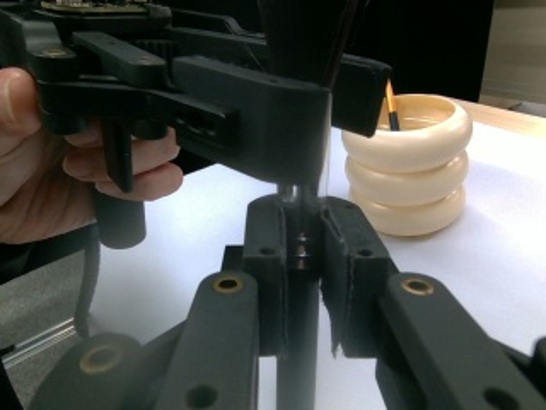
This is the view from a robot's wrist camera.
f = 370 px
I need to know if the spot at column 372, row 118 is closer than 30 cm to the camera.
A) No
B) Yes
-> B
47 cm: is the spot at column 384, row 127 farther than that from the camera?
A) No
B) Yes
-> A
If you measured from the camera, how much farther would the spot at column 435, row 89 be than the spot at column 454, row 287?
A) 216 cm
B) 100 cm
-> B
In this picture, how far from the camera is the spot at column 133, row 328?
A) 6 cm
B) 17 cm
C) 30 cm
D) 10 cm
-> C
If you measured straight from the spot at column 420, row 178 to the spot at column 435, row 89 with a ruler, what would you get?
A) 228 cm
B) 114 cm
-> B
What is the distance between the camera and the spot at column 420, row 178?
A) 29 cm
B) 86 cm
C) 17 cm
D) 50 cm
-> A
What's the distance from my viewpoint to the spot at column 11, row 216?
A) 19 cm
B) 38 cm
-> A
